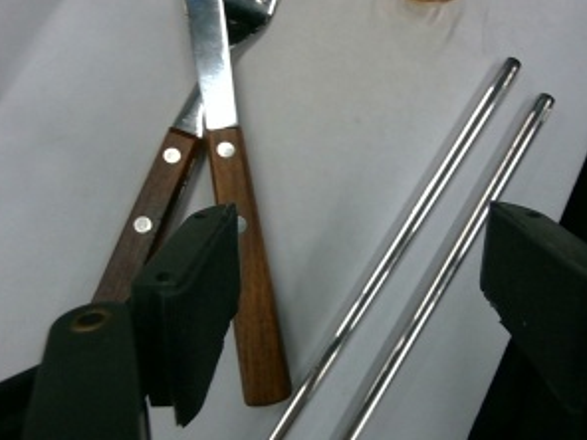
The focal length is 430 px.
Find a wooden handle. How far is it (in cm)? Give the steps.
Position in the image: (266, 381)
Edges: (230, 130), (269, 403)
Size in pixels = √((269 − 230)² + (403 − 130)²) = 276 px
Real size ≈ 9.6 cm
Distance from the camera = focal length × real size / size in pixels = 430 × 9.6 / 276 = 15.0 cm
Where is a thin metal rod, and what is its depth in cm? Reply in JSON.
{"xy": [506, 76], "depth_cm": 17.8}
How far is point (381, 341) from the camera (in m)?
0.156
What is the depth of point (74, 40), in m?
0.172
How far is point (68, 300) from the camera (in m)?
0.153
